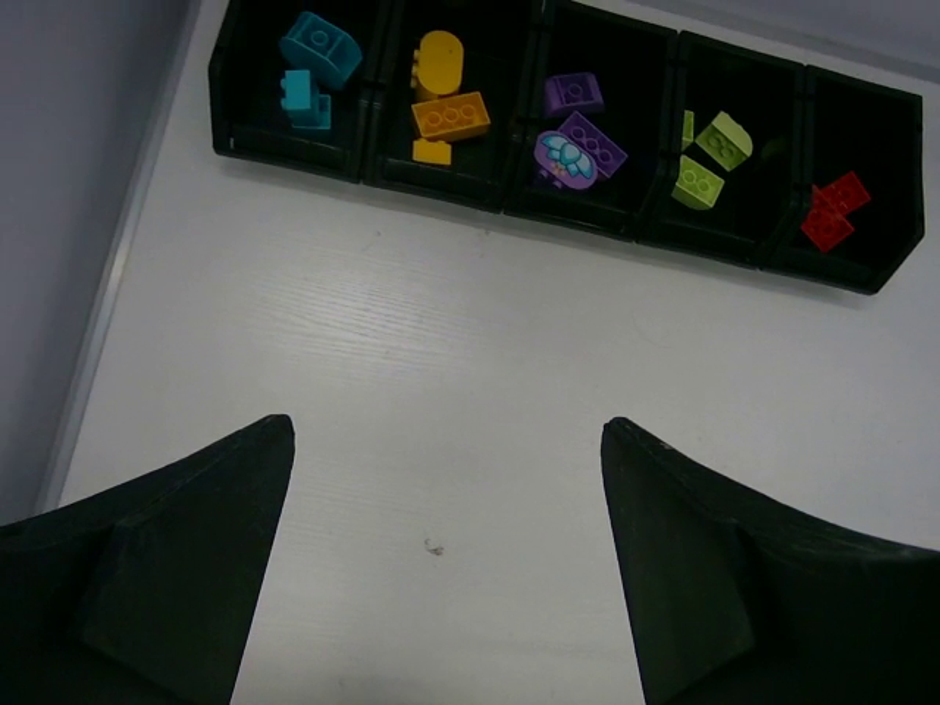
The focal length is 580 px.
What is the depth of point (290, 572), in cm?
43.8
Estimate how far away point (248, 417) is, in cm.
45.5
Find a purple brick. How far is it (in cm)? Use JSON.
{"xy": [576, 128], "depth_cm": 51.4}
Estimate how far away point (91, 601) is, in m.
0.07
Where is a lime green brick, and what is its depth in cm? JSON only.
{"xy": [696, 190], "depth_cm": 52.4}
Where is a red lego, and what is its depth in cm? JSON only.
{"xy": [846, 194], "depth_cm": 53.4}
